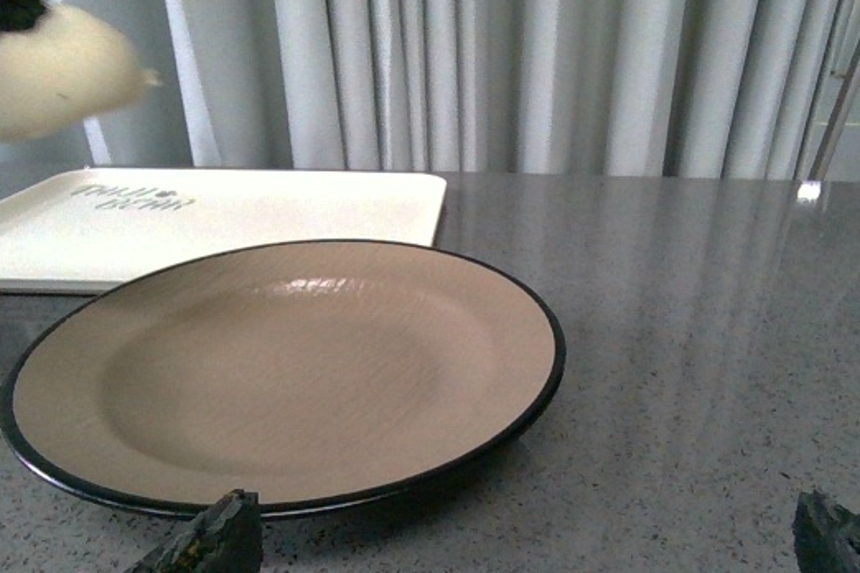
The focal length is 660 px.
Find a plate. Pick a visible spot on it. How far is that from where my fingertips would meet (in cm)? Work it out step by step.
Where the fingertips would meet: at (511, 510), depth ≈ 10.0 cm
Plate: at (287, 364), depth ≈ 31.8 cm
Ahead = object depth − fingertip depth = 31.8 − 10.0 = 21.8 cm
Right of the fingertips ≈ -9.2 cm
Down from the fingertips ≈ -2.2 cm
Straight-line distance = √(ahead² + right² + down²) = √(21.8² + (-9.2)² + (-2.2)²) = 23.8 cm
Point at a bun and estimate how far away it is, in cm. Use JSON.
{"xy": [46, 73], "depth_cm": 26.5}
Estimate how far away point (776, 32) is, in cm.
62.4
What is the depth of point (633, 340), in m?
0.384
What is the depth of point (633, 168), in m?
0.705
